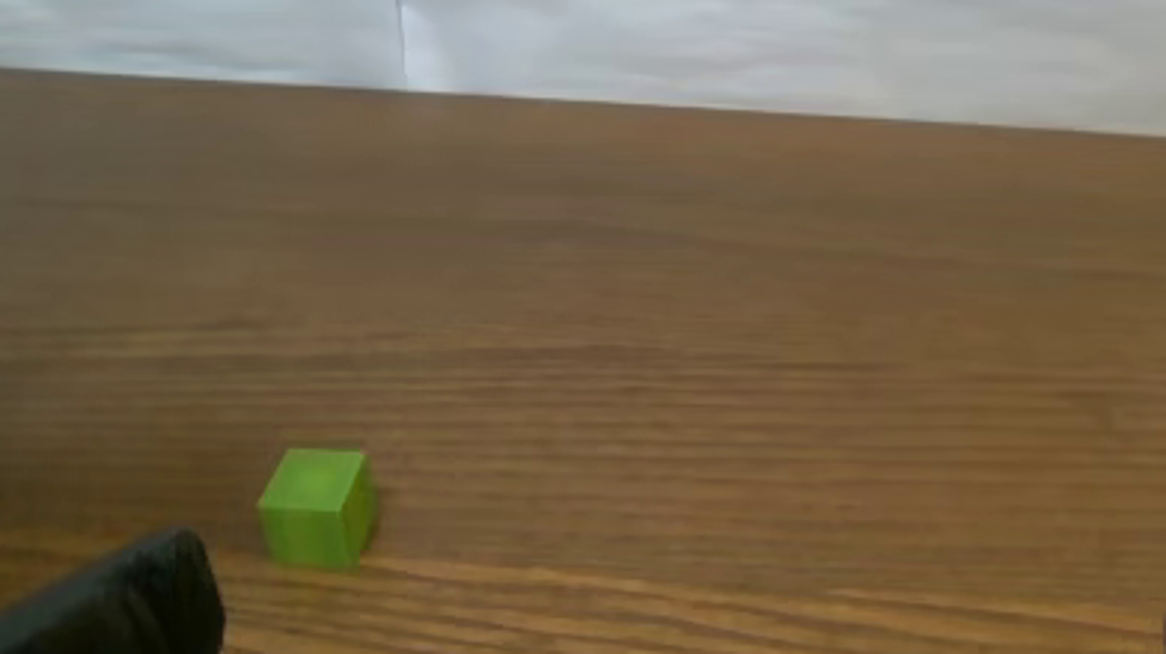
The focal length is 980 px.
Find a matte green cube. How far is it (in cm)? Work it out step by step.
Location: (319, 497)
Opposite edges: (260, 508), (376, 508)
Apparent size = 376 - 260 = 116 px
True size ≈ 3.6 cm
Distance from the camera = focal length · true size / apparent size = 980 · 3.6 / 116 = 30.4 cm
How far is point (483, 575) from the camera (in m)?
0.313
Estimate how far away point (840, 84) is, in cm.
63.9
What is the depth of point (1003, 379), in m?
0.414
